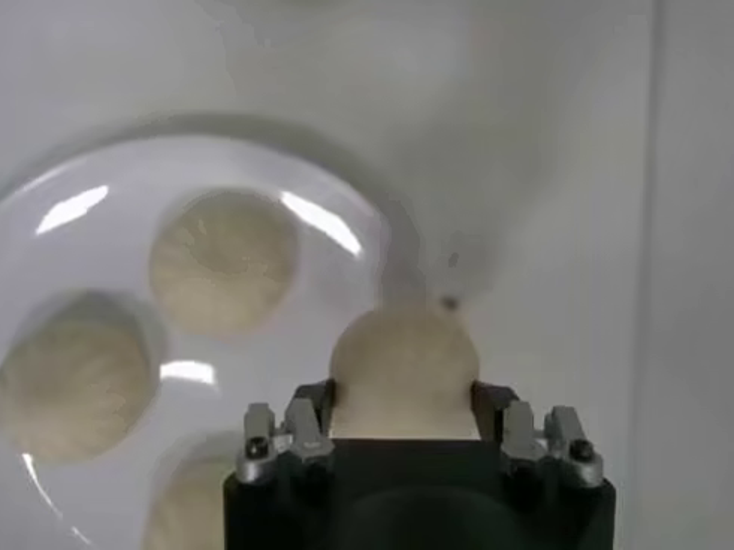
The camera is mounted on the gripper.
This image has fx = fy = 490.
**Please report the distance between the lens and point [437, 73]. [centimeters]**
~34.1 cm

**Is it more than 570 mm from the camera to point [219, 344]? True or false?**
False

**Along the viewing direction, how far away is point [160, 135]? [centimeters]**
~31.4 cm

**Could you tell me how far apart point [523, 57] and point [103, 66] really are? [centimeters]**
~28.3 cm

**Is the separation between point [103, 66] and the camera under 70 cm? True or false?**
True

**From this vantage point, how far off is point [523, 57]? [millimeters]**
~351 mm

